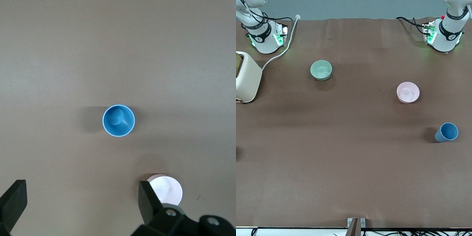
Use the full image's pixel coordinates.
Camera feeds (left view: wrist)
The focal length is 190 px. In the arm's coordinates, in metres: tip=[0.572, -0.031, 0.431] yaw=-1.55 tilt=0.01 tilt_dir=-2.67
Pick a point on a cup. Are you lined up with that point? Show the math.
Cup: pixel (118, 121)
Where the gripper would land: (90, 126)
Error right in the image ≈ 0.087 m
Error up in the image ≈ 0.014 m
Image right, in the arm's axes = (cos(yaw), sin(yaw)) = (cos(-1.55), sin(-1.55)) = (0.021, -1.000)
Image up, in the arm's axes = (-sin(yaw), cos(yaw)) = (1.000, 0.021)
Move = error right × image right + error up × image up = 0.087 × (0.021, -1.000) + 0.014 × (1.000, 0.021) = (0.016, -0.087) m
Target = tip + move = (0.572, -0.031) + (0.016, -0.087) = (0.588, -0.118) m
Distance to move = √(0.016² + (-0.087)²) = 0.088 m
Lined up (within 0.02 m)? 0.088 ≥ 0.02, so no
